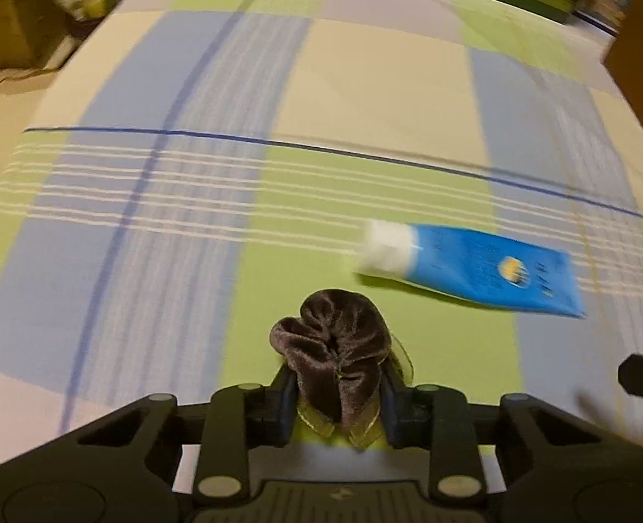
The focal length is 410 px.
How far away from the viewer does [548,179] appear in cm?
25.9

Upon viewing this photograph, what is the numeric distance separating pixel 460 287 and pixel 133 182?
0.196 metres

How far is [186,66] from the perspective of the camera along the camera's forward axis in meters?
0.285

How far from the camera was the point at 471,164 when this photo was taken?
0.258 meters

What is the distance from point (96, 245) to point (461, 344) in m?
0.203

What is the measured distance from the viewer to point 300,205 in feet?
0.750

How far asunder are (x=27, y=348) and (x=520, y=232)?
0.292 m

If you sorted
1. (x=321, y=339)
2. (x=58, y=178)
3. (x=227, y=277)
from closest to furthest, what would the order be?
(x=321, y=339) → (x=227, y=277) → (x=58, y=178)

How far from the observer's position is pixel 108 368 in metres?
0.172

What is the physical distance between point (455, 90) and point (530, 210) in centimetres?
12.0

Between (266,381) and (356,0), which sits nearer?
(266,381)

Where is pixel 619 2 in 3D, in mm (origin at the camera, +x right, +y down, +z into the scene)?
(434, -391, 392)

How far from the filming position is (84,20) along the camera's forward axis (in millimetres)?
723

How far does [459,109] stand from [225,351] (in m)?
0.240

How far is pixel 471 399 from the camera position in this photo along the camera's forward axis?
180 millimetres

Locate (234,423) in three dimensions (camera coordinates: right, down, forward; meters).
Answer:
(-0.019, 0.035, 0.083)

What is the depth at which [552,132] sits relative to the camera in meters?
0.288

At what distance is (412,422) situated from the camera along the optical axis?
0.322 ft

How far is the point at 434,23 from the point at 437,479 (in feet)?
1.358

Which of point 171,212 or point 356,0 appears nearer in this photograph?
point 171,212

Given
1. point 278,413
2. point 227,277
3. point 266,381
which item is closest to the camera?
point 278,413

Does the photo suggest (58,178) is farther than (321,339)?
Yes

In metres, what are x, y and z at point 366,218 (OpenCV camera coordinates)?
(0.025, -0.024, 0.228)
